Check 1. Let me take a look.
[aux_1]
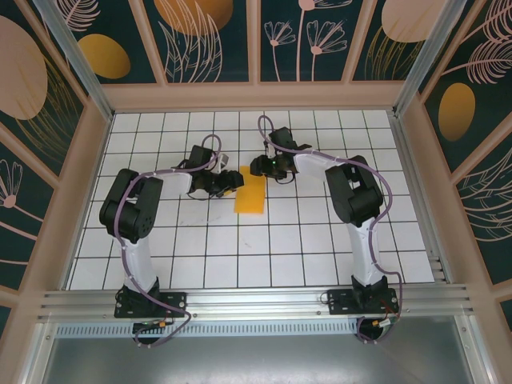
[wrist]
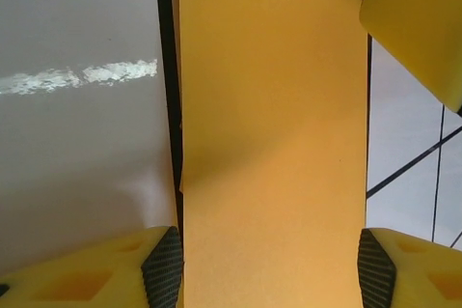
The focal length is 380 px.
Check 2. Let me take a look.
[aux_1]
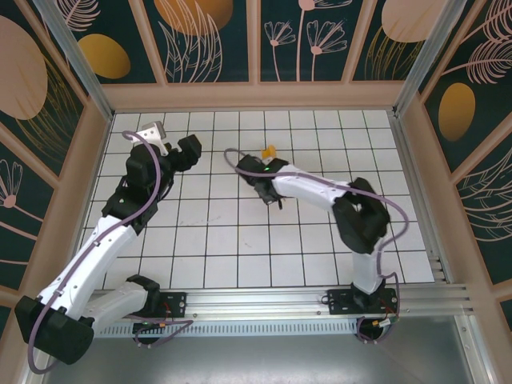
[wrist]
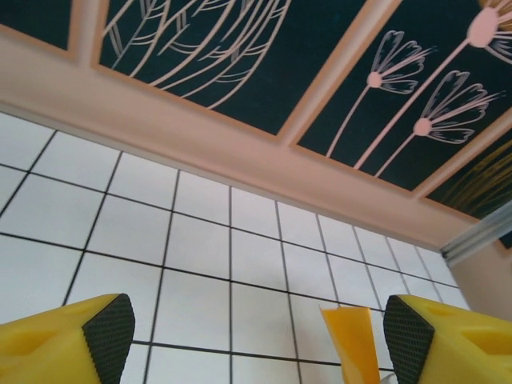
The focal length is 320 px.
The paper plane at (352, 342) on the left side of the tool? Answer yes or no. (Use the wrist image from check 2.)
No.

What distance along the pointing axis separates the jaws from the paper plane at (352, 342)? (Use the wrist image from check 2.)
6.8 inches forward.

